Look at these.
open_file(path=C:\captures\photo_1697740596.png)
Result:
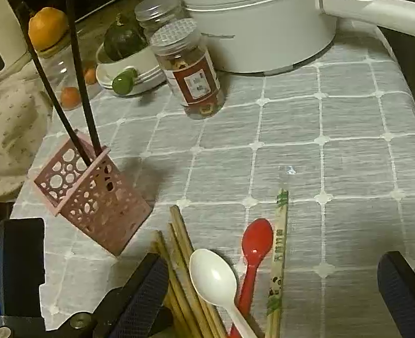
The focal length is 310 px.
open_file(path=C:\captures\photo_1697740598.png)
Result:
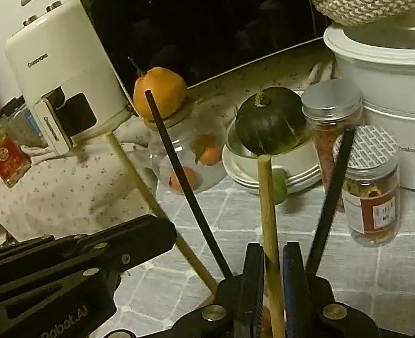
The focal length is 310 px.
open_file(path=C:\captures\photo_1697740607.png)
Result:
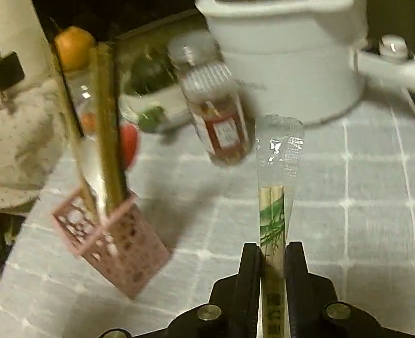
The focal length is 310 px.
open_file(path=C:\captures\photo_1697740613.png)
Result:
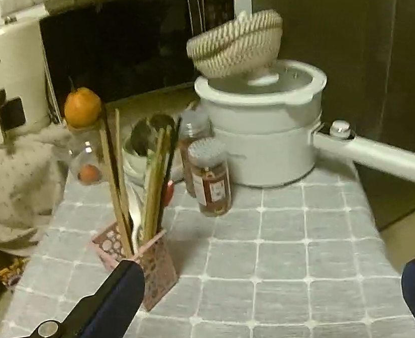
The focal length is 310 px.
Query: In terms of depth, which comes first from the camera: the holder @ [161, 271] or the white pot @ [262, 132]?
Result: Going with the holder.
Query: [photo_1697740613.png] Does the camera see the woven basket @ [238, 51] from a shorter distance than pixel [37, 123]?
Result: Yes
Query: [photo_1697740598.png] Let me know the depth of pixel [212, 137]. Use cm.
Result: Estimated at 51 cm.
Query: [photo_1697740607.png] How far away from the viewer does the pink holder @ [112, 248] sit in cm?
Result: Roughly 26 cm.
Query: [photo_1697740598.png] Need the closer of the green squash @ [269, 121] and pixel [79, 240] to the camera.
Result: The closer one is pixel [79, 240].
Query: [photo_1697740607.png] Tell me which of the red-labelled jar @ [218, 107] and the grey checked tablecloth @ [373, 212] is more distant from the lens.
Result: The more distant is the red-labelled jar.
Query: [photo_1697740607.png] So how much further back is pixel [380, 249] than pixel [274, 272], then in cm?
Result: Estimated 15 cm.
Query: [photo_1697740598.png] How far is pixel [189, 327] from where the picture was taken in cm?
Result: Close to 7 cm.
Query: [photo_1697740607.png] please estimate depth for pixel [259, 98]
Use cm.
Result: It's roughly 38 cm from the lens.
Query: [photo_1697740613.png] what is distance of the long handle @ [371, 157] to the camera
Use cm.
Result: 43 cm.
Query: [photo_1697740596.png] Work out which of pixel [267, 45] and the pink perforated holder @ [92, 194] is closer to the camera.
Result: Pretty sure it's the pink perforated holder @ [92, 194].
